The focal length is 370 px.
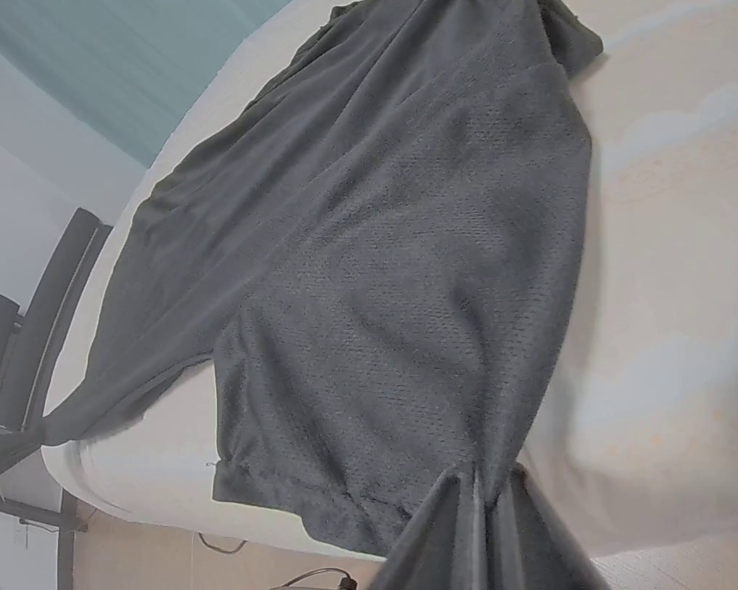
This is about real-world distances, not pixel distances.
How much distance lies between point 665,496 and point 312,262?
150 millimetres

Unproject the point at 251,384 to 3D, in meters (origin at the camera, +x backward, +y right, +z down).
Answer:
(-0.153, -0.048, 0.035)

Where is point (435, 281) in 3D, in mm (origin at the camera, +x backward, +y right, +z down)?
(-119, 21, -4)

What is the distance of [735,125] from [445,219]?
0.106m

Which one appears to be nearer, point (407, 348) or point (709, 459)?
point (709, 459)

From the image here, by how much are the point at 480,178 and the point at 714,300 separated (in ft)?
0.277

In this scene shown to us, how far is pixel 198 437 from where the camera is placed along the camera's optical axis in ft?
0.650

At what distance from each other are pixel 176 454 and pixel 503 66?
0.258 metres

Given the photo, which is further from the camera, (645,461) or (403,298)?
(403,298)

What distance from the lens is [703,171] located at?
8.0 cm

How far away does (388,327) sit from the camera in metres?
0.125

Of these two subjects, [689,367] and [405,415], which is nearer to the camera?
[689,367]

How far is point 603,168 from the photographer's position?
10.3cm

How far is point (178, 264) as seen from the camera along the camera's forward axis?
32.0 centimetres

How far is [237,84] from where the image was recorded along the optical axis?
65.9cm

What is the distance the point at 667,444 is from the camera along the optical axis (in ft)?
0.225

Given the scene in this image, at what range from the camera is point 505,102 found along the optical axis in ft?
0.391

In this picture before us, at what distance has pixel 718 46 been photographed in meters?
0.088

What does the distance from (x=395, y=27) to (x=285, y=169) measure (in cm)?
13.6

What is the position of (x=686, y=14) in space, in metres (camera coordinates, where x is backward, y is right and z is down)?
(-0.104, 0.138, -0.132)

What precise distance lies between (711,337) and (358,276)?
115mm
